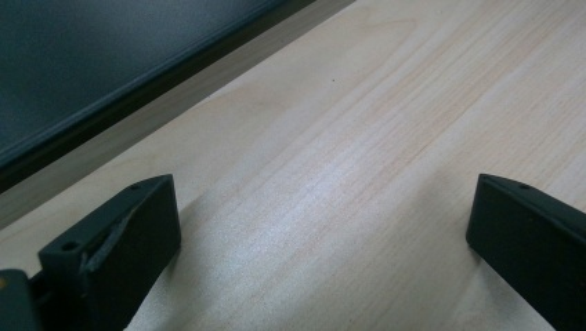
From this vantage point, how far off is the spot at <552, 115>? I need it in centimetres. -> 14.4 cm
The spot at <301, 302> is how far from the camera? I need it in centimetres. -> 11.1 cm
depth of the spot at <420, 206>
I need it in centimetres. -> 12.5 cm
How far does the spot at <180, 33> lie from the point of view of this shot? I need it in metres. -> 0.167 m
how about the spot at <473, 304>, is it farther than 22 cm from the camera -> no
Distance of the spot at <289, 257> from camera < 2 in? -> no
